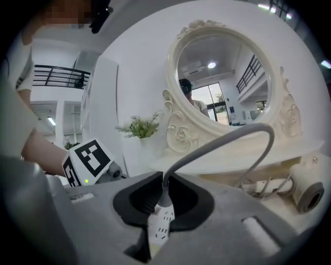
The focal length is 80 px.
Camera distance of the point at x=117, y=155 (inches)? It's about 24.0 in away.
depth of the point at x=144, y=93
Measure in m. Roughly 0.463 m.
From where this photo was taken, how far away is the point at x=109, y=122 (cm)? 59.0 cm or so.
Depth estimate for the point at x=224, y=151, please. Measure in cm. 25.5 cm from the camera.
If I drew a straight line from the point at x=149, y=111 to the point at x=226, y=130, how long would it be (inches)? About 15.8 in, straight-line.
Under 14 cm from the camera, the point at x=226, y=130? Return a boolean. False
